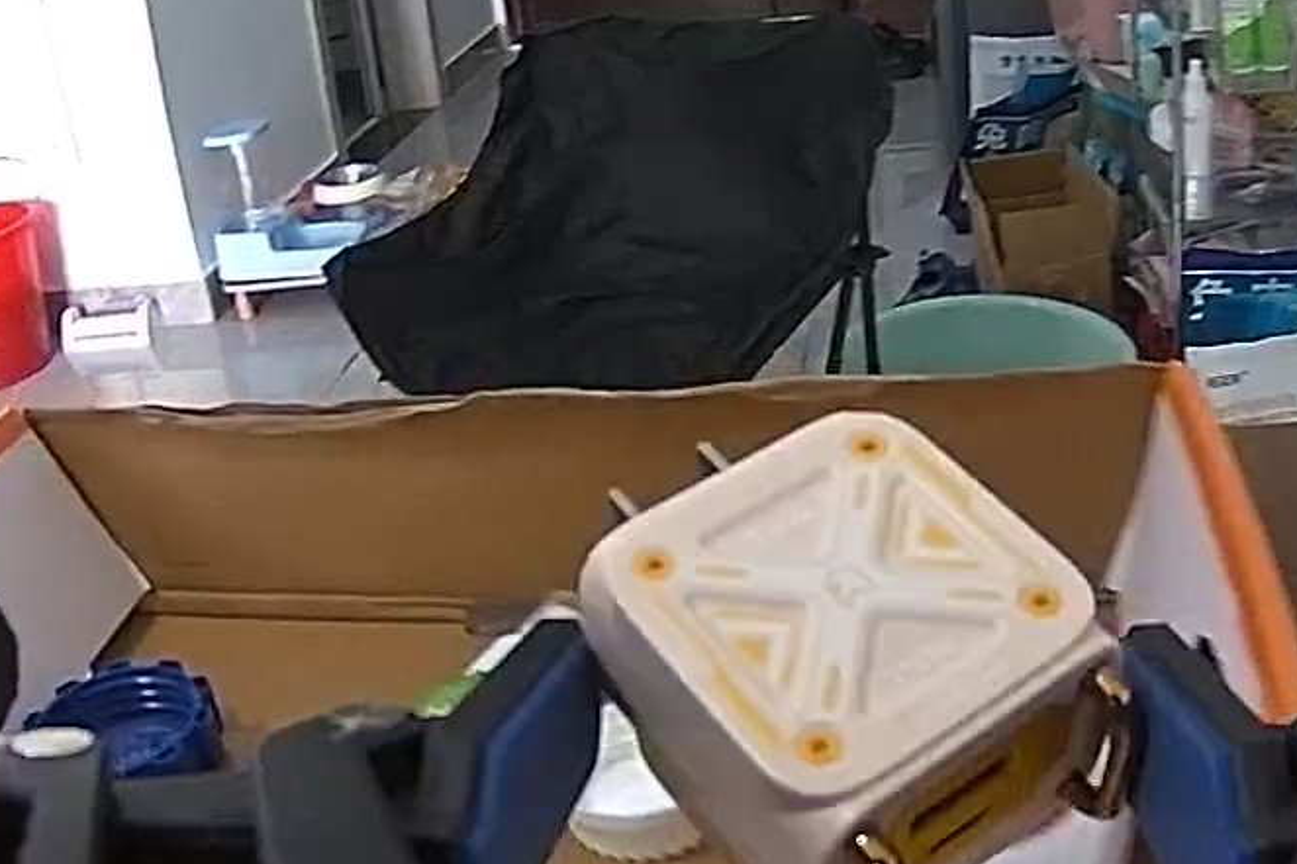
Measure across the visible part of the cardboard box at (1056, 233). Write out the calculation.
Actual size: about 20.6 cm
Edges: (974, 233), (1115, 233)
Size in the image = 1115 - 974 = 141 px
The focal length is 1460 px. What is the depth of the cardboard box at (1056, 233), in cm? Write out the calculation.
Distance = focal length * actual size / size in the image = 1460 * 20.6 / 141 = 213.3 cm
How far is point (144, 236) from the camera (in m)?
2.570
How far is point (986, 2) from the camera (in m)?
2.863
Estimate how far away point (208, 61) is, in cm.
269.8
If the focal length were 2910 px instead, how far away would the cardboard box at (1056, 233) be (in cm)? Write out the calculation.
Distance = focal length * actual size / size in the image = 2910 * 20.6 / 141 = 425.1 cm
